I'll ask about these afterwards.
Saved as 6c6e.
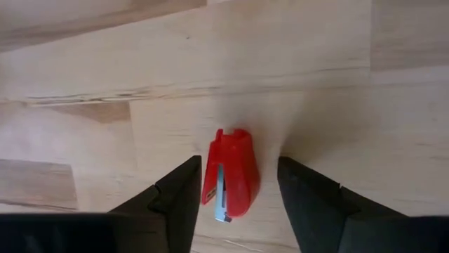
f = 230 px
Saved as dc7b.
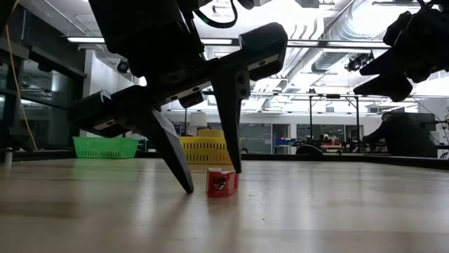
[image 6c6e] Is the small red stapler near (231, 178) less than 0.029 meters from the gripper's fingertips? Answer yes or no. yes
